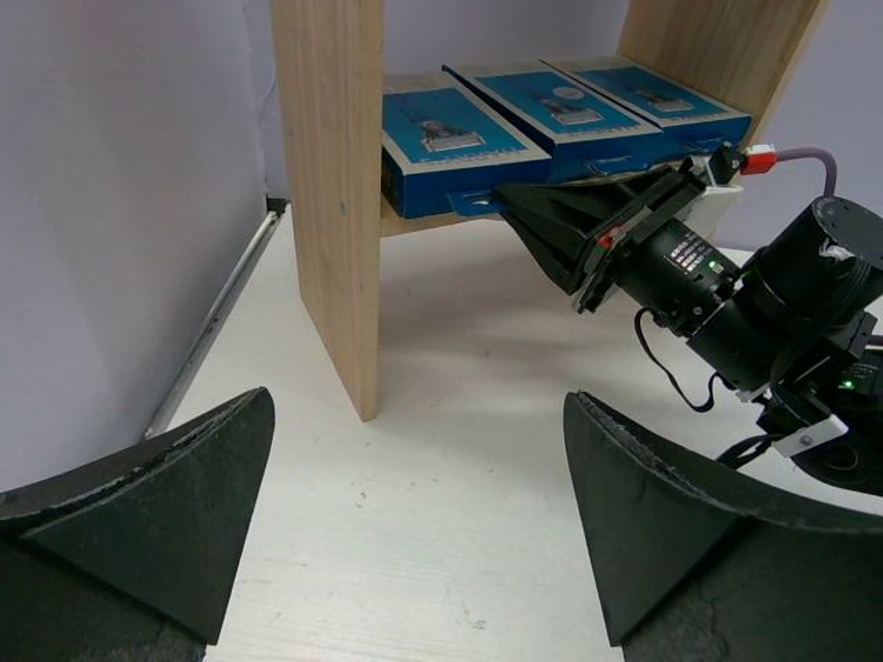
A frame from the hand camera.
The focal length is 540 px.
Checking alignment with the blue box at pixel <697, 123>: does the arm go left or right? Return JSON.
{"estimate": "right"}

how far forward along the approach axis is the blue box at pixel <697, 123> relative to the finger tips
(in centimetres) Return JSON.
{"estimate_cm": 35.9}

